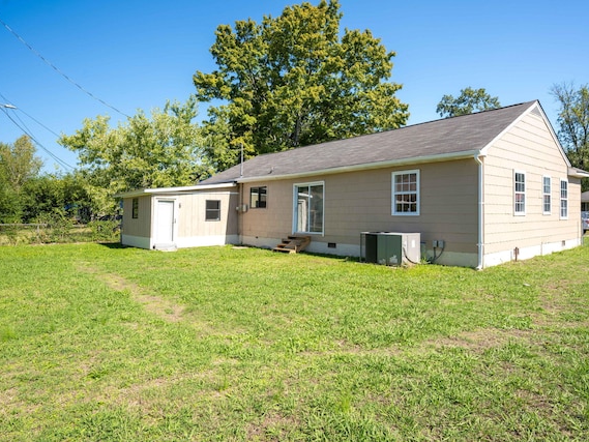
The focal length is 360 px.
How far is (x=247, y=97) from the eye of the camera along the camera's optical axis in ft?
99.4

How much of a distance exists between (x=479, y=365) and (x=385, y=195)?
25.7 feet

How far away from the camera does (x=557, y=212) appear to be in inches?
481

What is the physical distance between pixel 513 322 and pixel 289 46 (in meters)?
30.0

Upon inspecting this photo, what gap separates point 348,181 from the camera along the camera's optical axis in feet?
38.9

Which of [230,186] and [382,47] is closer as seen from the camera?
[230,186]

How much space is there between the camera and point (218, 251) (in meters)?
13.6

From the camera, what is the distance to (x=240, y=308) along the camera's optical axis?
5.29 m

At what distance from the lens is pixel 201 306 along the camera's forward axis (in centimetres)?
550

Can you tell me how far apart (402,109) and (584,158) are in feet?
71.1

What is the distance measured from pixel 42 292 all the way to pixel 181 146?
1942 centimetres

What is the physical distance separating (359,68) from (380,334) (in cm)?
2859

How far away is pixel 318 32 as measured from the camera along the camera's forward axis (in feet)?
98.1

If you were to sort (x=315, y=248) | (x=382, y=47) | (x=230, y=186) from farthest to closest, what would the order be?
1. (x=382, y=47)
2. (x=230, y=186)
3. (x=315, y=248)

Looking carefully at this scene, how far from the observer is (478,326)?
4.38m

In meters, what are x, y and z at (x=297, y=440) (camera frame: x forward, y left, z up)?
(2.26, -0.02, -1.39)

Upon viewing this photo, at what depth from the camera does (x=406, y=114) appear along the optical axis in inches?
1210

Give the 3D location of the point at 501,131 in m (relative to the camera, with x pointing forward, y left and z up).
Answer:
(9.15, -5.46, 2.35)

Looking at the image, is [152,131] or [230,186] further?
[152,131]

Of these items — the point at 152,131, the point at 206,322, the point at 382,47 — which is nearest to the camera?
the point at 206,322

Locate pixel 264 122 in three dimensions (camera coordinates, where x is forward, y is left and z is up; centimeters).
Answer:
(2961, 246, 817)

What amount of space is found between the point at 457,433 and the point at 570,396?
45.3 inches
